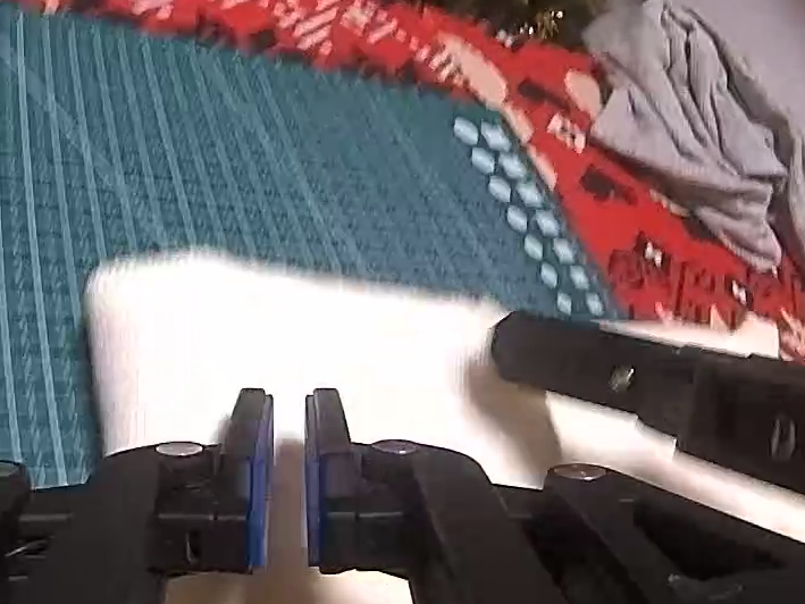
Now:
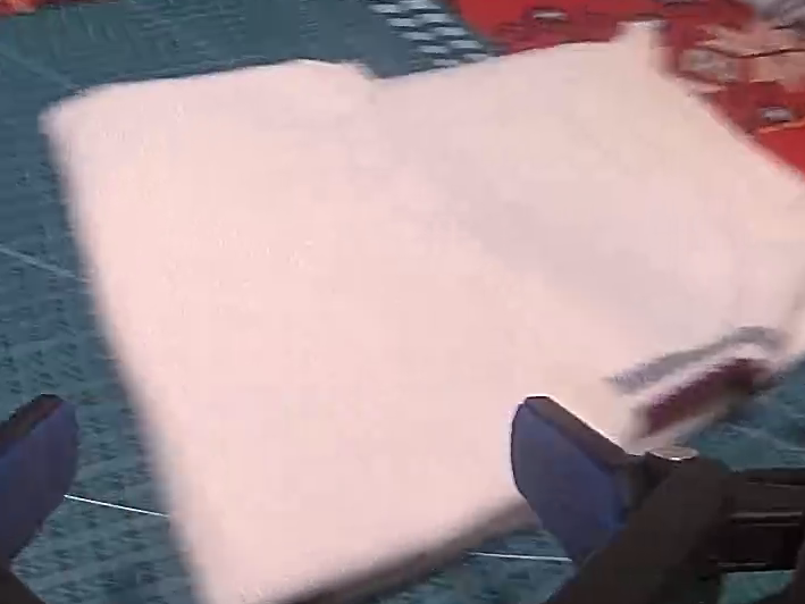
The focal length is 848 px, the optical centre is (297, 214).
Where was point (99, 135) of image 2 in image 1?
[182, 365]
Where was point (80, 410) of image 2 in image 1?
out of view
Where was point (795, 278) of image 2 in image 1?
out of view
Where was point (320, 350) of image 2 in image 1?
out of view
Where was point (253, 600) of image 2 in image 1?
out of view
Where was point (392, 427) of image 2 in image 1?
out of view
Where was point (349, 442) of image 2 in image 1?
out of view
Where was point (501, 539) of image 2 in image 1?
out of view
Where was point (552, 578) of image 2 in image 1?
out of view
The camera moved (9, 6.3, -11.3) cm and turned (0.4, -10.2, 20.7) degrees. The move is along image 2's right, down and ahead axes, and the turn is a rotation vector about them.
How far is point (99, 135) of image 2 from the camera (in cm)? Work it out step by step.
Match in image 1: (182, 365)
Lens distortion: small
Without the rotation = (182, 365) rotated by (-0.4, 10.2, -20.7) degrees = (392, 375)
Shift in x = 392 − 99 = 293 px
Pixels from centre = 392 − 297 = 95 px
Depth = (focal length × move right − pixels from centre × move ahead) / shift = (848 × 9 − 95 × (-11.3)) / 293 = (7632 − (-1073.5)) / 293 = 8705.5 / 293 = 29.7 cm
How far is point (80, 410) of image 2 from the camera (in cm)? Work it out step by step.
Match in image 1: out of view, so can't triangulate
Depth ≈ 24.1 cm
